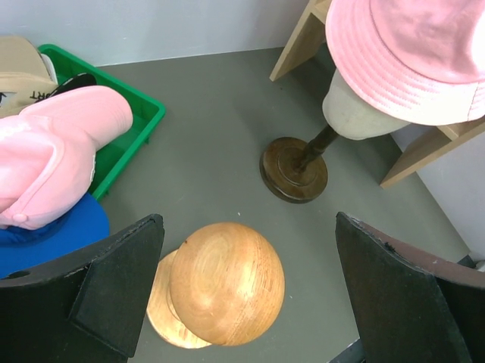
Operator: To keep away from the pink cap near column 61, row 144, should the gripper head left or head right?
(1) left (2) right
Robot: (2) right
Operator: Looking at the image, is the blue cap near column 57, row 238 to the left or to the right of the gripper's fingertips?
(1) right (2) left
Robot: (2) left
Operator: If someone slid the blue cap near column 57, row 238 over to the pink cap near column 61, row 144, would it travel up or down in the frame?
(1) down (2) up
Robot: (2) up
